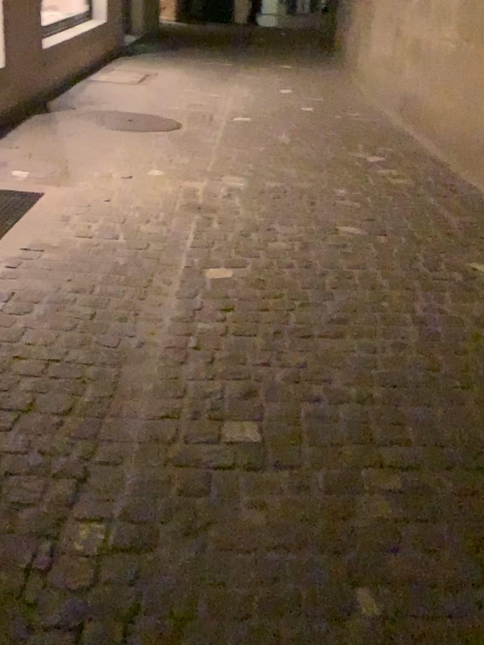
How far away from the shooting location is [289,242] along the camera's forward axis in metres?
3.99

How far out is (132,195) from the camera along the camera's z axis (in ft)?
14.9

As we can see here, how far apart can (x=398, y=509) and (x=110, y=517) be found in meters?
0.70

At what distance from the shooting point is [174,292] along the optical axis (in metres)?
3.44

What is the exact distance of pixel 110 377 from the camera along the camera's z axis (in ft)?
9.19

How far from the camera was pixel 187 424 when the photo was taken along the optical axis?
8.48ft

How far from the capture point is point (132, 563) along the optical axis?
6.75ft

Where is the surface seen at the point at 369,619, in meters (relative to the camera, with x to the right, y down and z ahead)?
(0.26, 0.61, 1.91)

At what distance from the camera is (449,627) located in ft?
6.18

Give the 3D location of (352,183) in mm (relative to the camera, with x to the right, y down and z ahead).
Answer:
(603, -762, 4877)

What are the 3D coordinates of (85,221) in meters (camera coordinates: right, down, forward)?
(-0.72, -0.47, 4.15)

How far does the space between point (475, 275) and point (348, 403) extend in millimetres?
1219

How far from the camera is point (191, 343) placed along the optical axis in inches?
120

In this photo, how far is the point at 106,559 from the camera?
2062mm

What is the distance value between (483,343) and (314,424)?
82 centimetres
